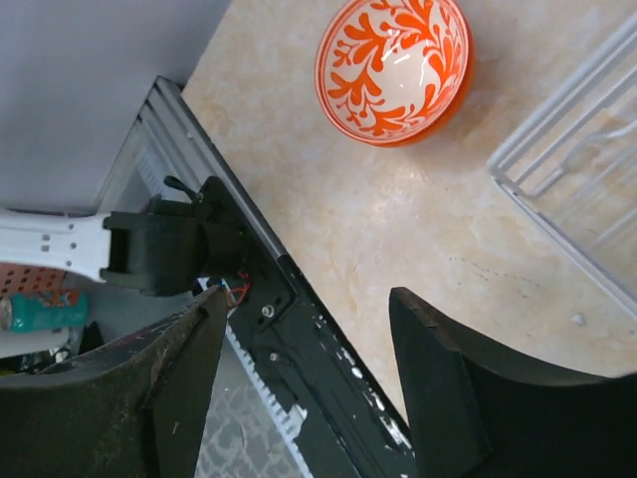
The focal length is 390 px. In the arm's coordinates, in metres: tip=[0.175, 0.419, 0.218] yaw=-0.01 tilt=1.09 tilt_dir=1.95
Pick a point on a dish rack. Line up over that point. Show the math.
Dish rack: pixel (564, 166)
Spot straight below the gripper: (459, 286)
Gap right in the image ≈ 0.078 m
Gap up in the image ≈ 0.085 m
Image right, in the arm's axes = (cos(yaw), sin(yaw)) = (cos(-0.01), sin(-0.01)) = (1.000, -0.010)
Image up, in the arm's axes = (-sin(yaw), cos(yaw)) = (0.010, 1.000)
Move = gap right · image right + gap up · image up = 0.078 · (1.000, -0.010) + 0.085 · (0.010, 1.000) = (0.079, 0.084) m
New position = tip + move = (0.175, 0.419) + (0.079, 0.084) = (0.254, 0.503) m
Distance to move = √(0.079² + 0.084²) = 0.115 m
Lined up before the move (within 0.02 m)? 0.115 ≥ 0.02, so no
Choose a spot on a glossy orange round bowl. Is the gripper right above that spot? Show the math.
Glossy orange round bowl: pixel (394, 69)
Spot straight below the gripper: (459, 286)
Gap right in the image ≈ -0.037 m
Gap up in the image ≈ 0.179 m
Image right, in the arm's axes = (cos(yaw), sin(yaw)) = (cos(-0.01), sin(-0.01)) = (1.000, -0.010)
Image up, in the arm's axes = (-sin(yaw), cos(yaw)) = (0.010, 1.000)
Move = gap right · image right + gap up · image up = -0.037 · (1.000, -0.010) + 0.179 · (0.010, 1.000) = (-0.035, 0.179) m
New position = tip + move = (0.175, 0.419) + (-0.035, 0.179) = (0.140, 0.598) m
Distance to move = √((-0.035)² + 0.179²) = 0.182 m
Lined up (within 0.02 m)? 0.182 ≥ 0.02, so no
